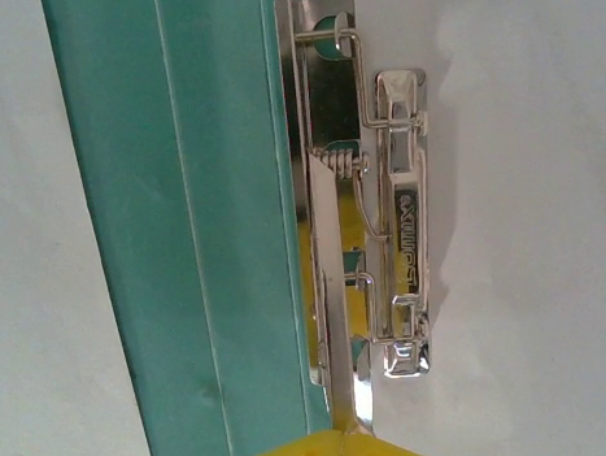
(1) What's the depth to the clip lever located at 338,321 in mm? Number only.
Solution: 109
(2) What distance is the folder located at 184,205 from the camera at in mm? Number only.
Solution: 112
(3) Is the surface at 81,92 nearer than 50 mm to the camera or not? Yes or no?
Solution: No.
